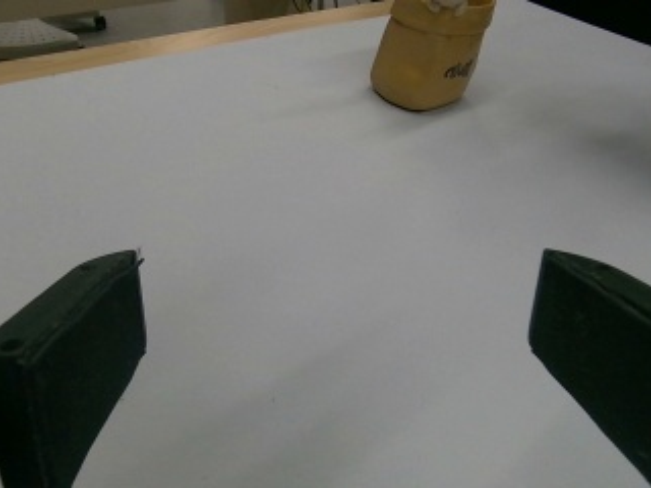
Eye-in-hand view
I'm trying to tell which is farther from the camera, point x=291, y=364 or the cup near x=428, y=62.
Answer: cup near x=428, y=62
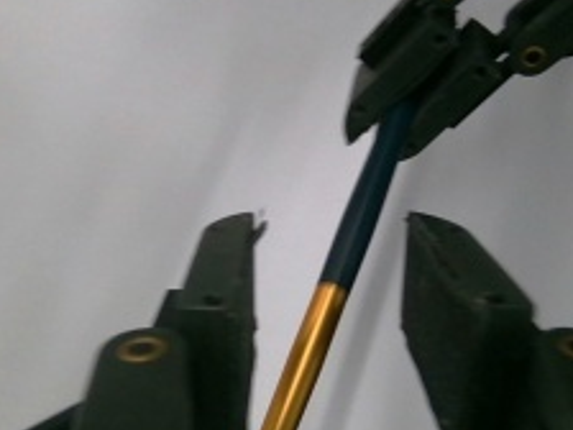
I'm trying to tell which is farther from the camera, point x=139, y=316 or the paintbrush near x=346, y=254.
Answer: point x=139, y=316
